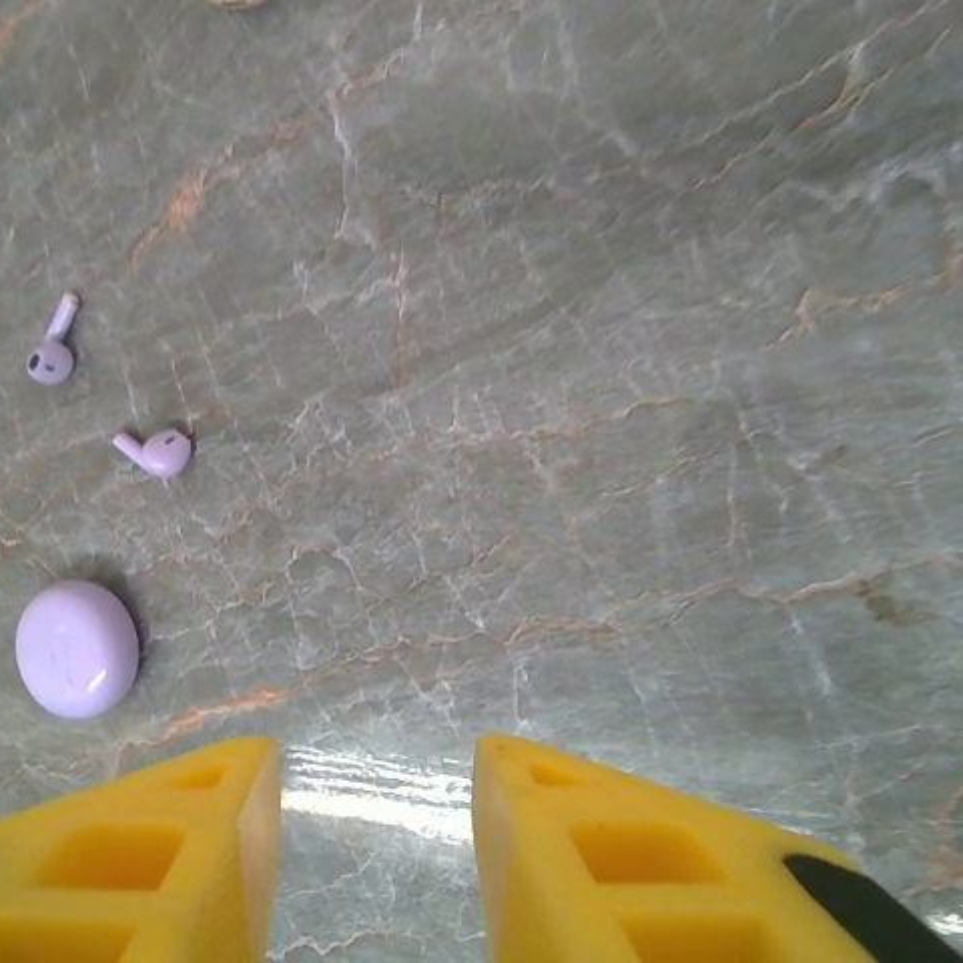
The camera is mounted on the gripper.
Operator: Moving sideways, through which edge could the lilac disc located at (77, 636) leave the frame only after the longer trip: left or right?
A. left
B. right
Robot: B
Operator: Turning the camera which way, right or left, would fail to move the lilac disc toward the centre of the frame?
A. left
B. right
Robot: B
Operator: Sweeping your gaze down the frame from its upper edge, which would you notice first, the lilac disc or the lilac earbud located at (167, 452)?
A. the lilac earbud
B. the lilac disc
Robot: A
